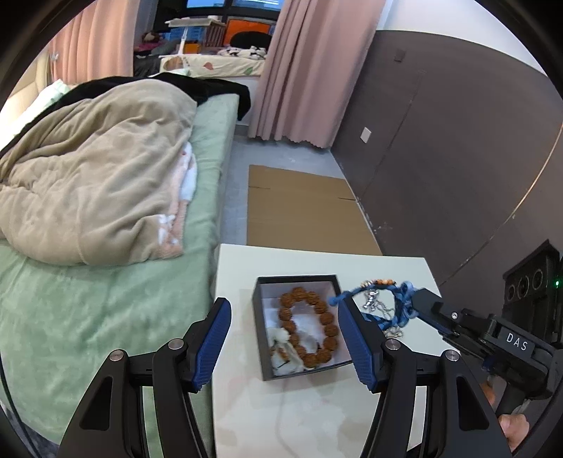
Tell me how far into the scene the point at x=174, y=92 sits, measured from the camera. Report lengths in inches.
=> 17.7 in
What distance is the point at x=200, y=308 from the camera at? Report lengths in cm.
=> 27.0 cm
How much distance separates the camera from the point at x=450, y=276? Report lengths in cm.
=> 63.2 cm
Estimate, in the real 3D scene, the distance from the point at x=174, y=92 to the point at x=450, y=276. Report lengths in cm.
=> 110.8 cm
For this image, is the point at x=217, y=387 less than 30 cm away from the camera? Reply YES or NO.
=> YES
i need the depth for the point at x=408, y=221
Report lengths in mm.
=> 881 mm
